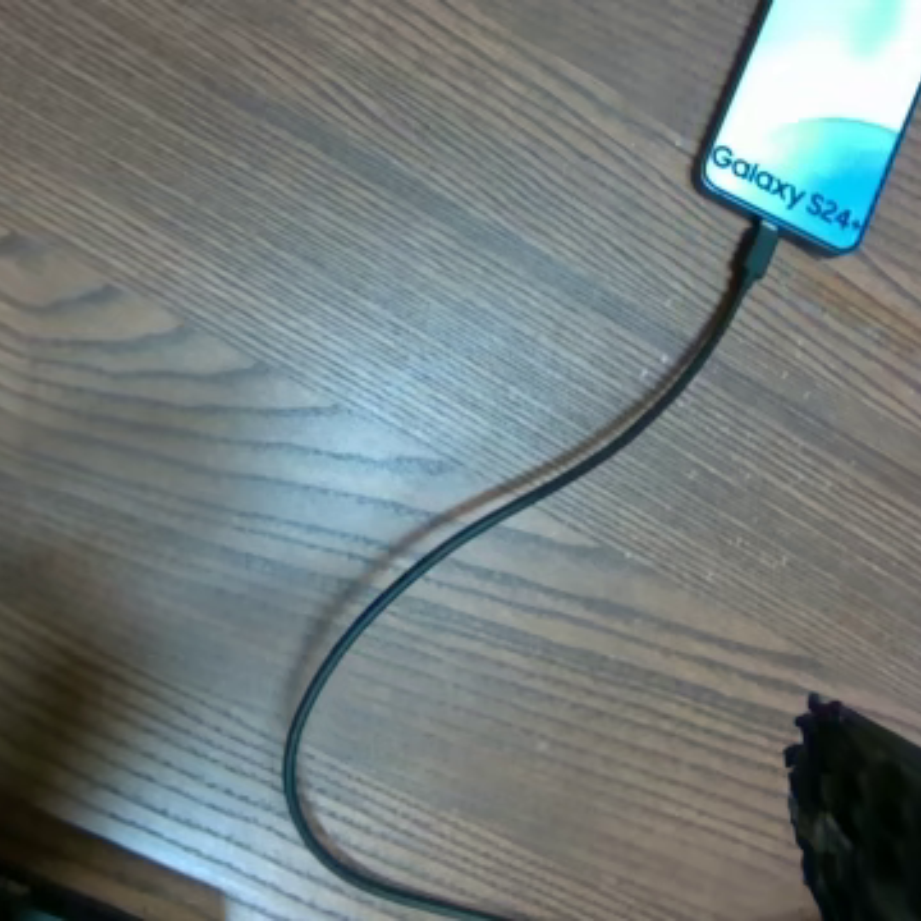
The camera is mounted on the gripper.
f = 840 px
side offset the phone at (840,60): right 200 mm
the phone at (840,60) observed depth: 335 mm
